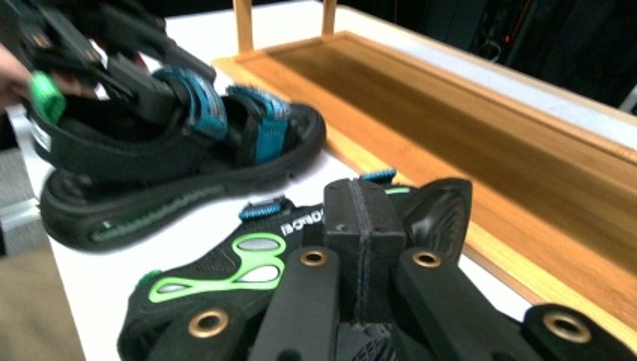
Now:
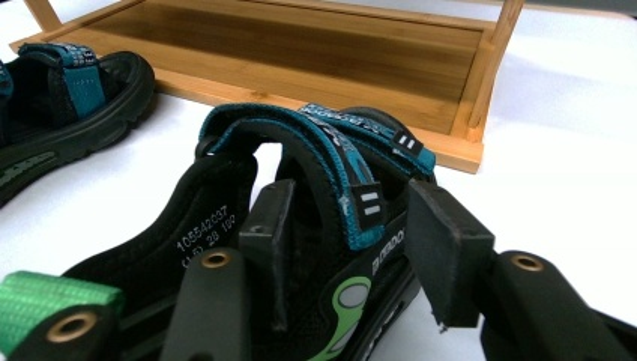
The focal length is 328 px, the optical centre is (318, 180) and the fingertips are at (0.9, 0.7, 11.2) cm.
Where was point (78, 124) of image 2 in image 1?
[253, 168]
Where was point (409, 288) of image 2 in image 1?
out of view
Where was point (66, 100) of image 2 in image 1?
[252, 145]
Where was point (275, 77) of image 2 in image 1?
[438, 173]
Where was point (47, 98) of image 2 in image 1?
[236, 134]
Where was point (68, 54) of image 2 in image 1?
[273, 111]
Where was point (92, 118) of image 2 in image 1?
[265, 165]
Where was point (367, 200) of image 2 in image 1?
out of view
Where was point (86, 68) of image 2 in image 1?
[280, 123]
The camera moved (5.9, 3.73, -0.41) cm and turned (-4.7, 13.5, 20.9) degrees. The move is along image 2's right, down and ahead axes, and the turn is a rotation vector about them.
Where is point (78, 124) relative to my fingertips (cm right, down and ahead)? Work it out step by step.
Same point in image 1: (253, 168)
Lens distortion: small
Corrected for the turn = (253, 168) rotated by (4.7, -13.5, -20.9) degrees = (163, 180)
Disparity in x = 163 − 78 = 85 px
Pixels from centre = 163 − 318 = -155 px
Depth = (focal length × move right − pixels from centre × move ahead) / disparity = (328 × 5.9 − (-155) × (-0.41)) / 85 = (1935.2 − 63.55) / 85 = 1871.65 / 85 = 22.0 cm
Right of the camera = (x − centre x) × depth / focal length = (78 − 318) × 22.0 / 328 = -16.1 cm
Down from the camera = (y − centre y) × depth / focal length = (124 − 180) × 22.0 / 328 = -3.8 cm
Offset = (right, down, depth) − fingertips = (-16.1, -3.8, 22.0) − (0.9, 0.7, 11.2) = (-17.0, -4.5, 10.8) cm
If I closed now, would that point be between the fingertips? no
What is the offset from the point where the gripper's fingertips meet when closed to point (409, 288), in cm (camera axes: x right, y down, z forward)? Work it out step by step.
Same point in image 1: out of view, so can't triangulate
Depth ≈ 11.5 cm
Right of the camera = (x − centre x) × depth / focal length = (409 − 318) × 11.5 / 328 = 3.2 cm
Down from the camera = (y − centre y) × depth / focal length = (288 − 180) × 11.5 / 328 = 3.8 cm
Offset = (right, down, depth) − fingertips = (3.2, 3.8, 11.5) − (0.9, 0.7, 11.2) = (2.3, 3.1, 0.3) cm
If I closed now, would that point be between the fingertips? no
